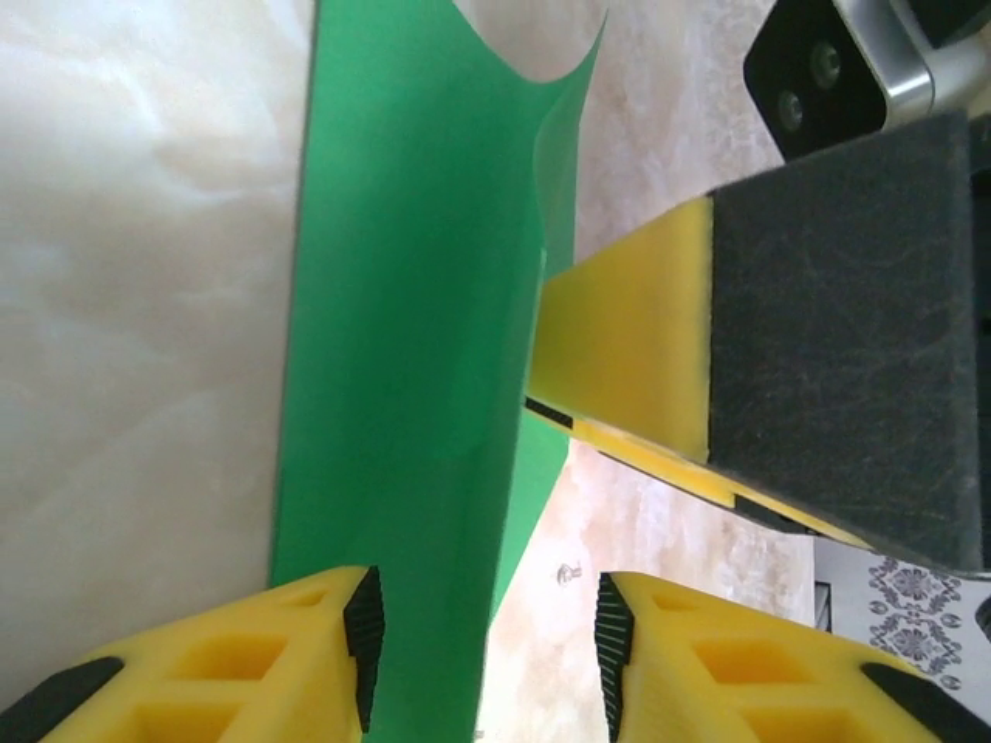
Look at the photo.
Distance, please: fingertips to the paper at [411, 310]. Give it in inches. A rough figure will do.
2 in
